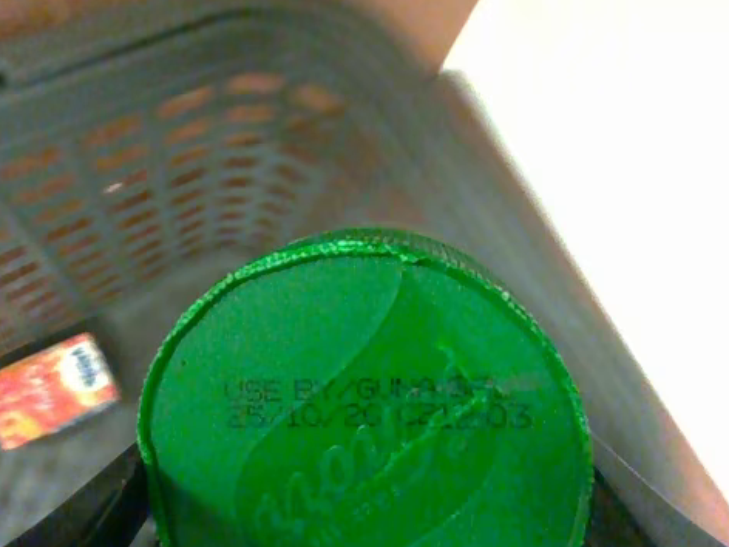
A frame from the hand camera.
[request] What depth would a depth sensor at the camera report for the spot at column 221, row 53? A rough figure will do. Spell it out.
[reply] twenty-two centimetres
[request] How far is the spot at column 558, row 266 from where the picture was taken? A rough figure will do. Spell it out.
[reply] fifty-seven centimetres
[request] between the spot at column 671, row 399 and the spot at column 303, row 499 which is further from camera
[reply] the spot at column 671, row 399
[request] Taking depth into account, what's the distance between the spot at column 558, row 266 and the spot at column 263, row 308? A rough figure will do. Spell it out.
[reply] fifty-five centimetres
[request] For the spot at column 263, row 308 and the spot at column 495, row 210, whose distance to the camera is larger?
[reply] the spot at column 495, row 210
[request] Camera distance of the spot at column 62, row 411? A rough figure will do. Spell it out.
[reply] thirty-two centimetres
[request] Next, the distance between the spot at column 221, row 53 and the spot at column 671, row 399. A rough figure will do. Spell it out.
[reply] fifty-nine centimetres
